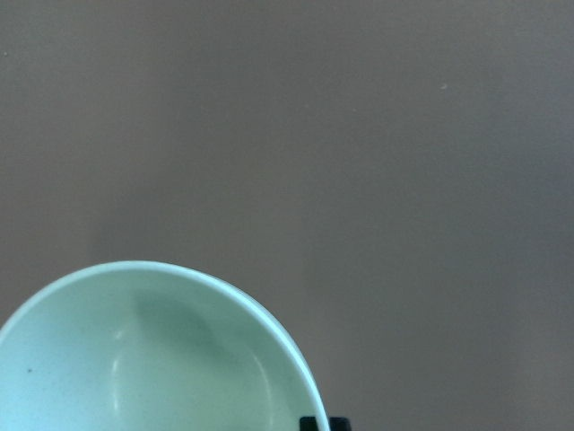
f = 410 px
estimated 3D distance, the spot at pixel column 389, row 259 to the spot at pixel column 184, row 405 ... 13 cm.
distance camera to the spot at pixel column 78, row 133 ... 29 cm.
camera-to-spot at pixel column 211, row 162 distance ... 26 cm.
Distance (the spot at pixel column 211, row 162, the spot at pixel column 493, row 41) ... 17 cm.
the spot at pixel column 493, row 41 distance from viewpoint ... 22 cm.
